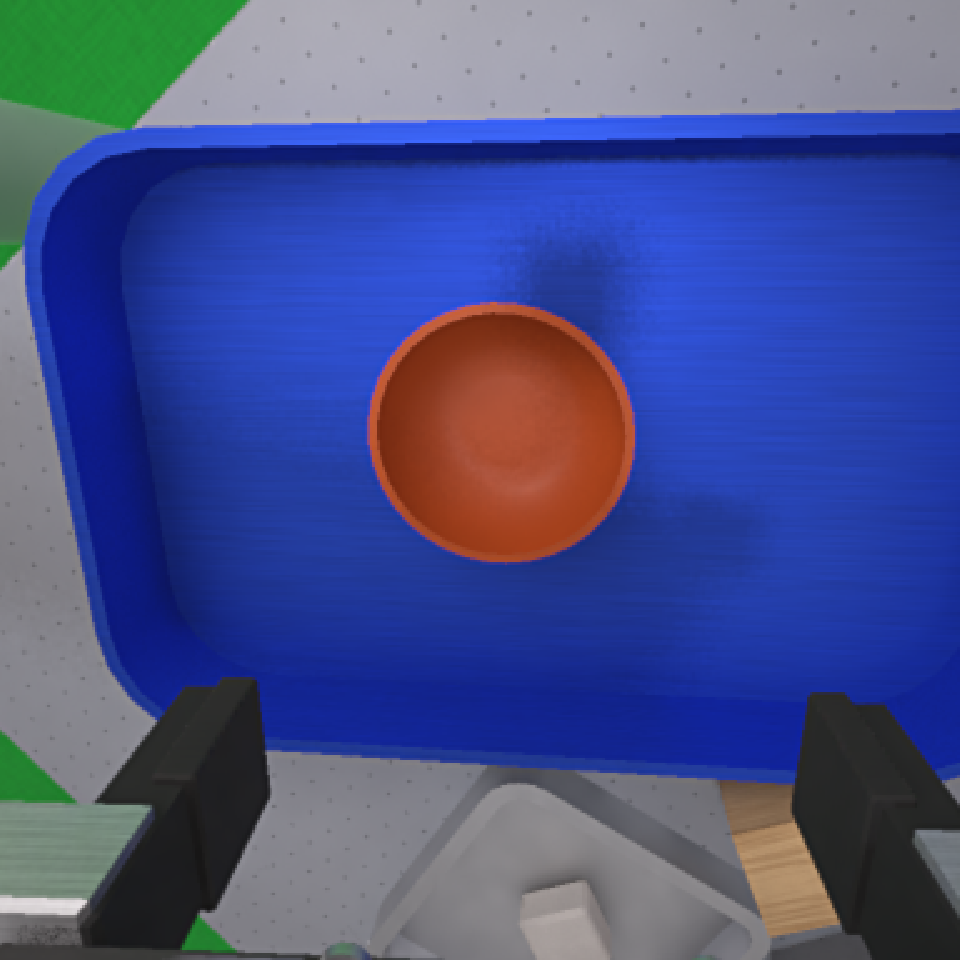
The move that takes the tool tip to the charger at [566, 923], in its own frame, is 1.6cm to the right, 19.7cm down and 13.6cm forward.
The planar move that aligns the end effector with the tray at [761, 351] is 7.6cm to the right and 4.2cm up.
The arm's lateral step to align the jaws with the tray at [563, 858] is 1.5cm to the right.
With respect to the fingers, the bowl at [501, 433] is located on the left.
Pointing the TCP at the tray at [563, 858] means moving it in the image down.
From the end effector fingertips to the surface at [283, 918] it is 31.0cm.
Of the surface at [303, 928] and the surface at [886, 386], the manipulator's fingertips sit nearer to the surface at [886, 386].
